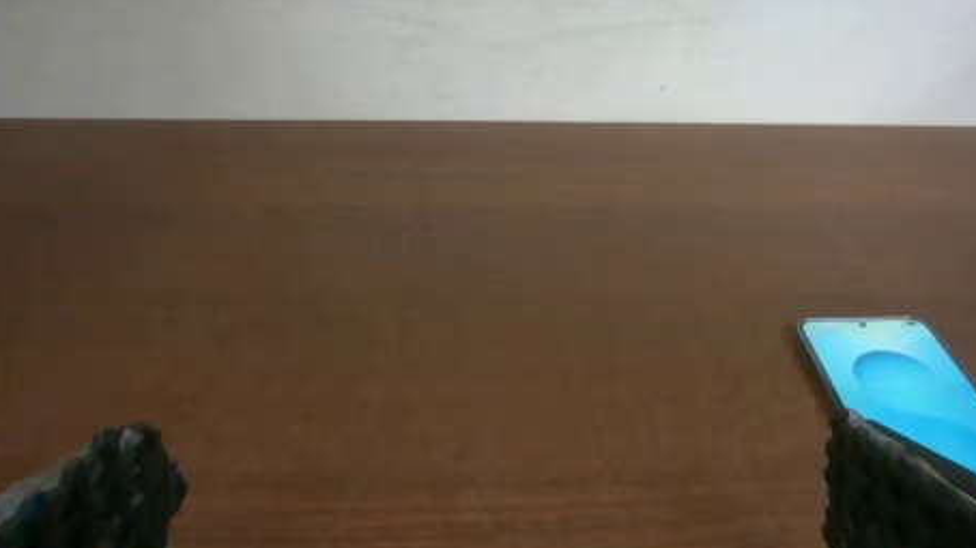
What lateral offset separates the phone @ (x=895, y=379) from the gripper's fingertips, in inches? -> Right by 7.4 inches
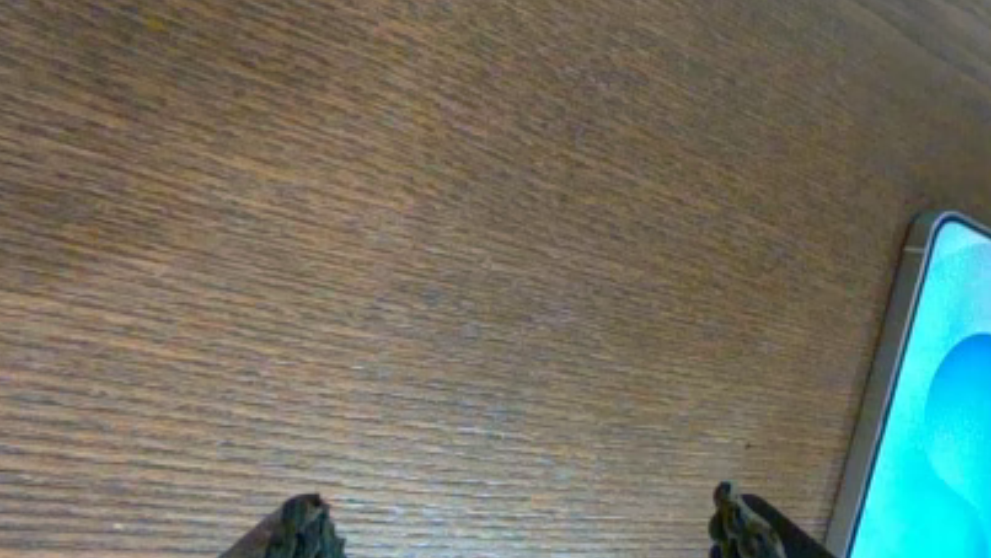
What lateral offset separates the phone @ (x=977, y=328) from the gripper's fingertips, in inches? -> Right by 4.7 inches
